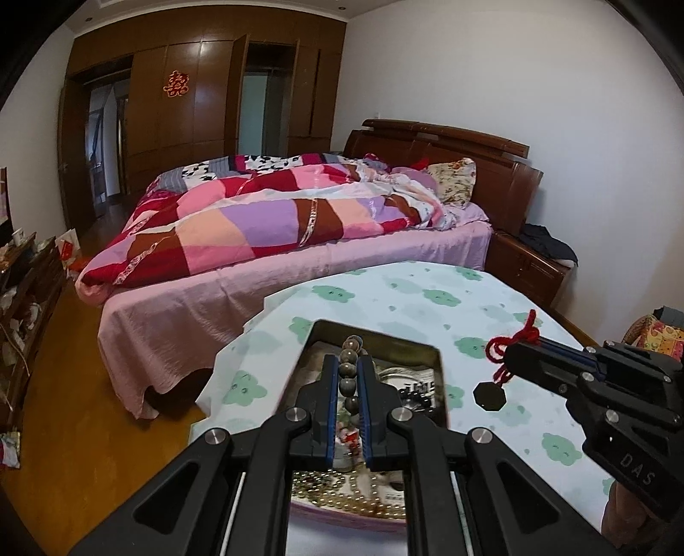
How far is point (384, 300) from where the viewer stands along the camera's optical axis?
419 mm

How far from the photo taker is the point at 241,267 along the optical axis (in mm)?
736

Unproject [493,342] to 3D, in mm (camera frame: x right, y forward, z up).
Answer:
(80, 124, -26)

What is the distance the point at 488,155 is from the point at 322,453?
1.952 metres

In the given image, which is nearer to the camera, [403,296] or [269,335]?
[269,335]

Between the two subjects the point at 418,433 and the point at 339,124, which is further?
the point at 339,124

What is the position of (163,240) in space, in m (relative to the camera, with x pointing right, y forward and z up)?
(-0.544, 0.644, 0.163)

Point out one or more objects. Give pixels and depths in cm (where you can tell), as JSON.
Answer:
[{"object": "red cord", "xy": [526, 333]}, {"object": "dark octagonal charm", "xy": [490, 396], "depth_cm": 13.1}, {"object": "brown bead bracelet", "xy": [350, 377]}, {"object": "patchwork quilt", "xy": [277, 223], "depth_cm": 81.0}, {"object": "open metal jewelry tin", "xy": [440, 377], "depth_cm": 25.0}]

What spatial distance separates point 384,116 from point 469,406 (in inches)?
112.56

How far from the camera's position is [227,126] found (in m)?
2.315

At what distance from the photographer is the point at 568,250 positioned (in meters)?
1.172

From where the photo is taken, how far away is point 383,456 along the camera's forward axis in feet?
0.213

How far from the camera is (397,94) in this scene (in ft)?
6.678

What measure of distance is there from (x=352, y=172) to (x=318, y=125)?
7.068 ft

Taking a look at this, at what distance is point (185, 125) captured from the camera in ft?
6.703

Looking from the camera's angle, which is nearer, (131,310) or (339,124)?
(131,310)

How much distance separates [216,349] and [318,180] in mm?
861

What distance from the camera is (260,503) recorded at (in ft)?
0.142
